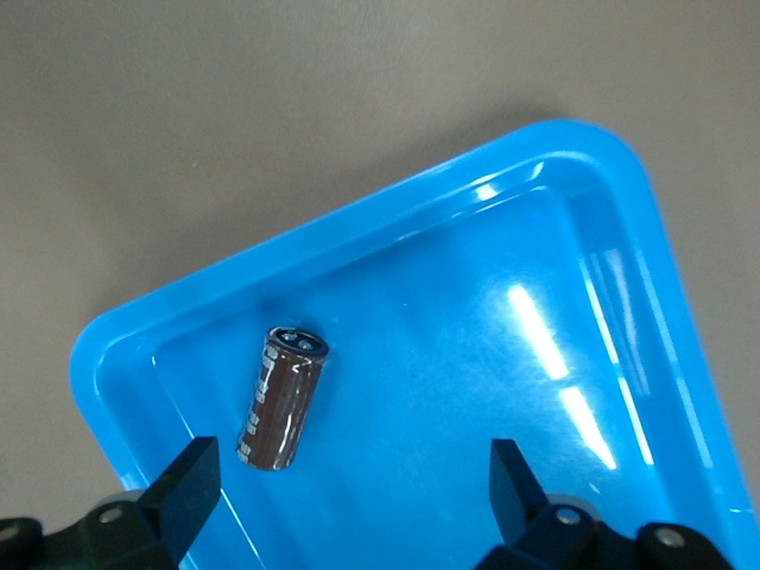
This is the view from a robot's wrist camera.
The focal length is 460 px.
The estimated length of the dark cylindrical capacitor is 6 centimeters.
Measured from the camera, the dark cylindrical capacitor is 20 centimeters away.
